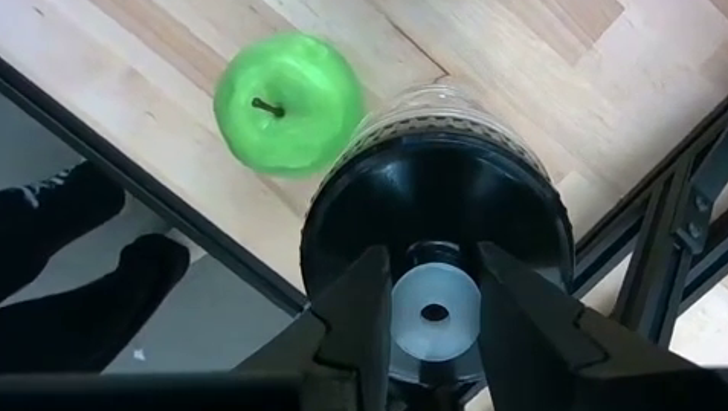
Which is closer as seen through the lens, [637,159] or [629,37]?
[629,37]

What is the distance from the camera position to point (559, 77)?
290 mm

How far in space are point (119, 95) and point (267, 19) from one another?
113 millimetres

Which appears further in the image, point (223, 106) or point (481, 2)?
point (481, 2)

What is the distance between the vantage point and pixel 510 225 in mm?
115

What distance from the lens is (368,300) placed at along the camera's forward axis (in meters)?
0.08

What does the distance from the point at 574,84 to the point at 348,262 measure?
0.23 metres

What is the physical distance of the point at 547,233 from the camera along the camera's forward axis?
0.381 feet

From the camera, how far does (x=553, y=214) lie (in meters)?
0.12

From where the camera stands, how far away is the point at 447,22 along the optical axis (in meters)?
0.29

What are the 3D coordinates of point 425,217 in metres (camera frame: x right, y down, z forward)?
(0.015, 0.003, 0.118)

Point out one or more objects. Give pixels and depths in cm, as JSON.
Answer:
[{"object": "apple", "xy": [289, 103], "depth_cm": 24.7}, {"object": "small white knob", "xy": [435, 291], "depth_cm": 10.5}]

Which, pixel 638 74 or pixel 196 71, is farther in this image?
pixel 196 71

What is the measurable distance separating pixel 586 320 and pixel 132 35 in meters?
0.33

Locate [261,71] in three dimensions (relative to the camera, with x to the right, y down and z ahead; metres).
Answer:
(-0.051, -0.067, 0.249)

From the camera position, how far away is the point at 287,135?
0.25 metres

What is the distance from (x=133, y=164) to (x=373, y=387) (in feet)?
1.05

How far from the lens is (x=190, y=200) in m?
0.35
